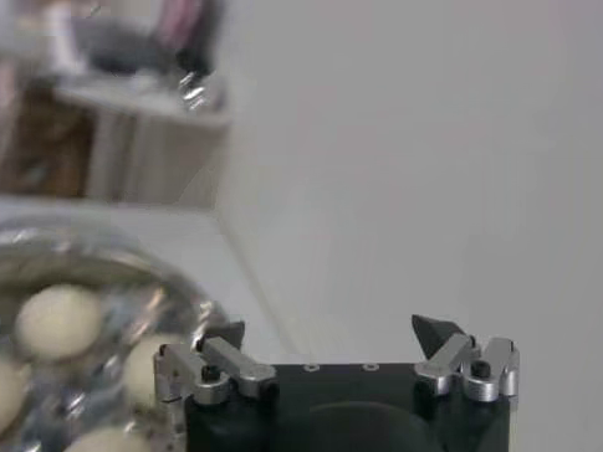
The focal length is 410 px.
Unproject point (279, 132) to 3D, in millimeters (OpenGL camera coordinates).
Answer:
(-43, 183, -807)

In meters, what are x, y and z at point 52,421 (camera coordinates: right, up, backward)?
(-0.215, -0.169, -0.354)

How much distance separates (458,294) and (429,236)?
8.0 centimetres

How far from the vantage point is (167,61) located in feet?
3.394

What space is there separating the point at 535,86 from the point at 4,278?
22.47 inches

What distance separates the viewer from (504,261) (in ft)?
1.404

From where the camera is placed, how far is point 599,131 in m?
0.361

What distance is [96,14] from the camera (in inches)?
42.51

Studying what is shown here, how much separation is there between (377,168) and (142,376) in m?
0.397

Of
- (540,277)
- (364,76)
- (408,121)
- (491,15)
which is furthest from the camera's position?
(364,76)

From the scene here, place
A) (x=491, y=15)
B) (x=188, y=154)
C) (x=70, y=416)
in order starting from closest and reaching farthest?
(x=70, y=416), (x=491, y=15), (x=188, y=154)

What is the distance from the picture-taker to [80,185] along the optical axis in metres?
1.807

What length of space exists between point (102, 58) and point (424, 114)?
757 mm

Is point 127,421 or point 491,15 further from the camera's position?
point 491,15

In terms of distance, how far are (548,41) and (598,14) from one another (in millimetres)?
44

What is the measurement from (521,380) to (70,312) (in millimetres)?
464

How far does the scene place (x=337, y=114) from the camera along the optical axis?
0.663 metres

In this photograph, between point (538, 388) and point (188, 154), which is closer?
point (538, 388)

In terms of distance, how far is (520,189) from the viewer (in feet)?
1.371

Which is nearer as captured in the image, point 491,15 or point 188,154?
point 491,15

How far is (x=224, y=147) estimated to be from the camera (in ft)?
3.301

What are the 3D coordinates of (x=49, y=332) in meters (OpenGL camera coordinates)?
(-0.246, -0.103, -0.401)

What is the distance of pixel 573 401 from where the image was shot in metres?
0.369
